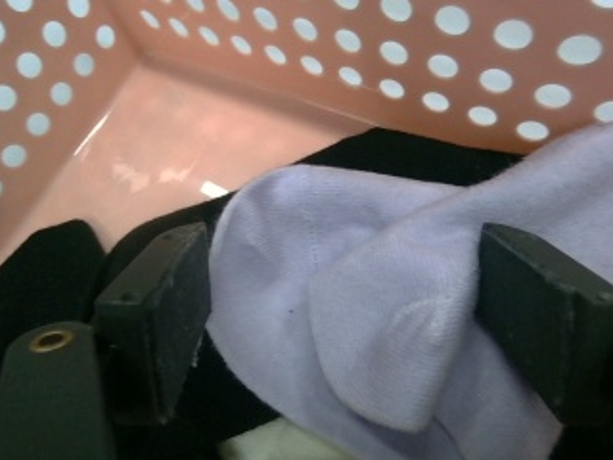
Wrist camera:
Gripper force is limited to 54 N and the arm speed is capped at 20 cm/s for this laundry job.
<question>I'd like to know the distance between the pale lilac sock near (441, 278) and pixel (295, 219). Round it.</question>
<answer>4 cm.</answer>
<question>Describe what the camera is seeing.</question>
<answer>The camera looks down into a pinkish-orange plastic basket with holes in its sides. Inside are a pale lilac piece of fabric, some black fabric and a bit of something whitish at the bottom edge. Dark gripper fingers are on either side of the lilac fabric.</answer>
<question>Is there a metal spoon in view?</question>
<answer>No, there is no spoon in view.</answer>
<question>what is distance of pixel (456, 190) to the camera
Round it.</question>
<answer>10 cm.</answer>
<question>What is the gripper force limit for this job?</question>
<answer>54 N</answer>
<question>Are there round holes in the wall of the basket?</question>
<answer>Yes, the basket's walls have rows of round holes.</answer>
